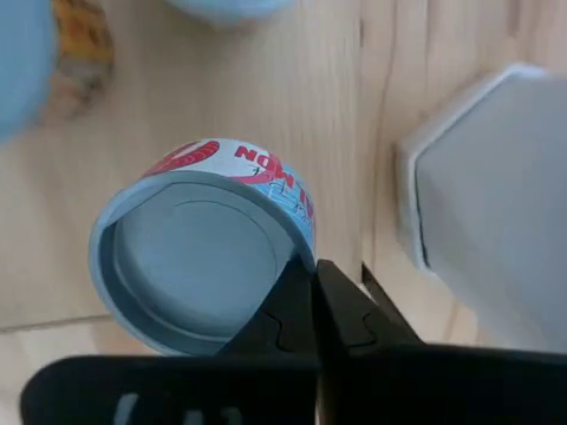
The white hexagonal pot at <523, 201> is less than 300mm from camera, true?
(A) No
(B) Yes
B
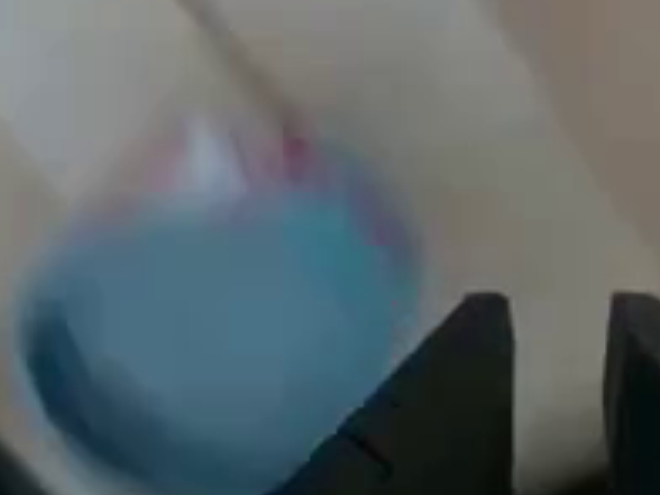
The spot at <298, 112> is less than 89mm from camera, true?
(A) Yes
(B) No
B
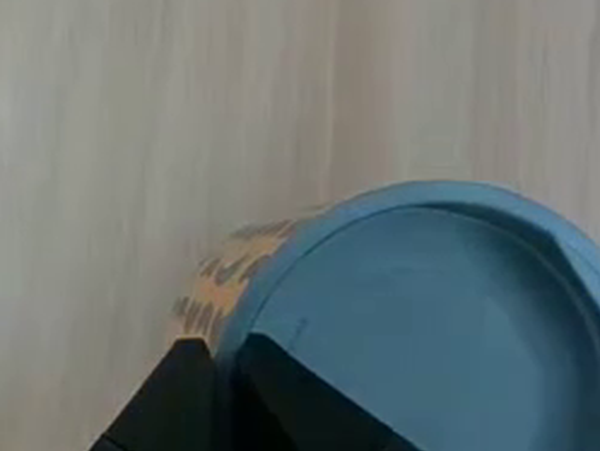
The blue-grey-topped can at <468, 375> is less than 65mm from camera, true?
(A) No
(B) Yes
A
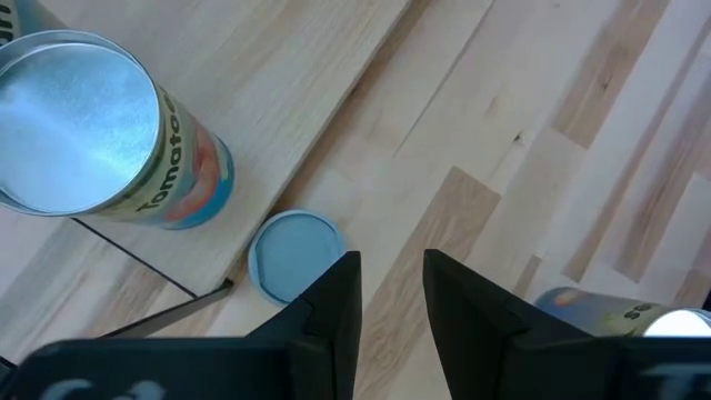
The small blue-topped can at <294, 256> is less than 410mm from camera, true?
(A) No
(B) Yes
B
